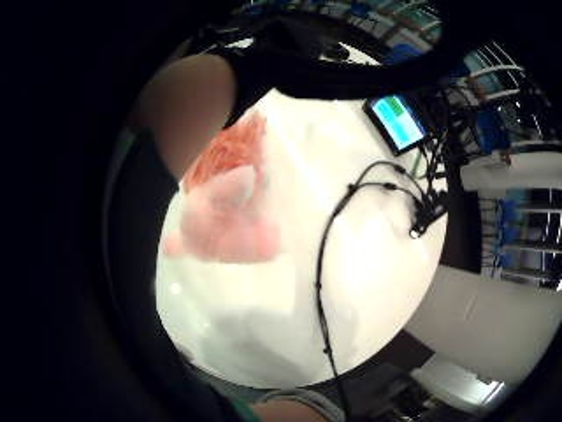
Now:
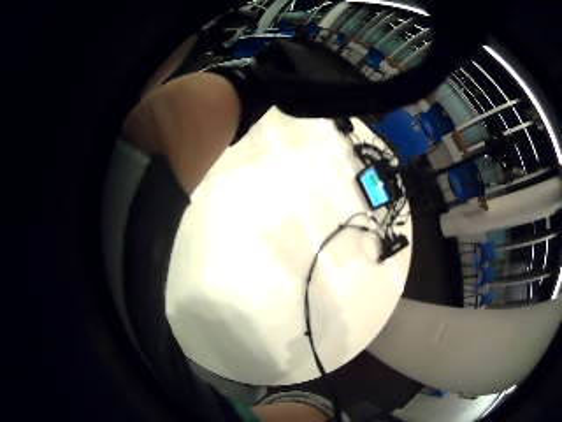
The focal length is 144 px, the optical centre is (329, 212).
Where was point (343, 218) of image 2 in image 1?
[354, 174]
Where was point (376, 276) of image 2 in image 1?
[409, 254]
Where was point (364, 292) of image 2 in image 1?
[393, 279]
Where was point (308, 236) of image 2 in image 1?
[296, 210]
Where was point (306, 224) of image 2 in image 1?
[291, 189]
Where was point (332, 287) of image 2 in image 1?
[347, 282]
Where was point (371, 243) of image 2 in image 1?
[400, 206]
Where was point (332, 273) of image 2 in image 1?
[345, 262]
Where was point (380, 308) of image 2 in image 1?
[412, 294]
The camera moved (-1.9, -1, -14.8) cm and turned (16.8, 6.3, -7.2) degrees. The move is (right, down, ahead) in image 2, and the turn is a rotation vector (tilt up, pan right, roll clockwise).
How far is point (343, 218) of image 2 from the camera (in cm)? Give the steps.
In image 1: (354, 174)
Lens distortion: small
Corrected for the turn = (354, 174) rotated by (-16.8, -6.3, 7.2) degrees = (339, 220)
Parallax in x = 339 - 343 = -4 px, too small to triangulate
Depth: about 38.5 cm
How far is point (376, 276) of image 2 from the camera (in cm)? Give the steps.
In image 1: (409, 254)
Lens distortion: too large to triangulate
Depth: about 38.8 cm
